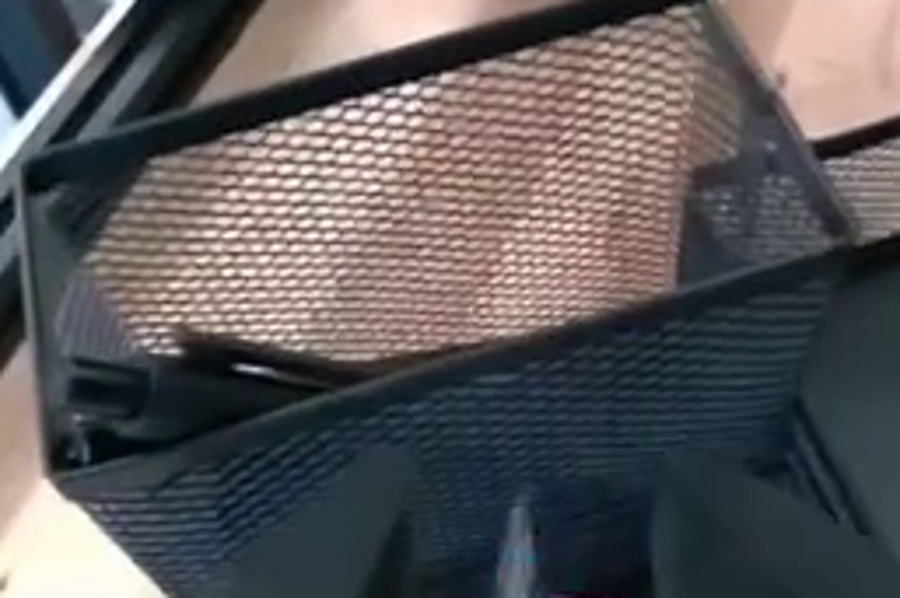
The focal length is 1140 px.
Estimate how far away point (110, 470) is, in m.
0.133
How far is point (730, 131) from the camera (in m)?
0.160
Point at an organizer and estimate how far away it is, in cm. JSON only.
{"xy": [295, 215], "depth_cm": 18.0}
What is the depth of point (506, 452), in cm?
16.4
